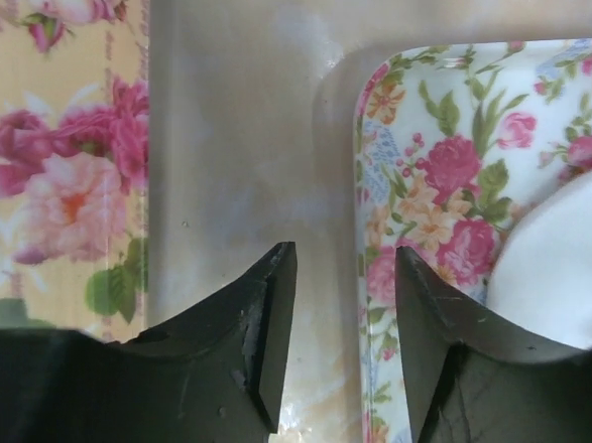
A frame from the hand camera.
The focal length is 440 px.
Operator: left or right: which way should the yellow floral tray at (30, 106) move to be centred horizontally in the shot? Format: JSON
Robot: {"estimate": "right"}
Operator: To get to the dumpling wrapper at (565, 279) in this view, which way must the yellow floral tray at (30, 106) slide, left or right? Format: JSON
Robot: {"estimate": "right"}
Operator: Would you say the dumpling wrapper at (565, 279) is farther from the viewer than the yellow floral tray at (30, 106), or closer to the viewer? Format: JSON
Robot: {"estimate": "farther"}
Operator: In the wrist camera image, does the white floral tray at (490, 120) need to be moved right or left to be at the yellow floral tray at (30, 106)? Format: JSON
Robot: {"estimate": "left"}
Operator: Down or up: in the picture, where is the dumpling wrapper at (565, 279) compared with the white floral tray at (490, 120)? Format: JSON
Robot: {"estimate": "down"}
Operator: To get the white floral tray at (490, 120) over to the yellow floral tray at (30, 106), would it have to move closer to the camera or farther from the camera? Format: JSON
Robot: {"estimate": "closer"}
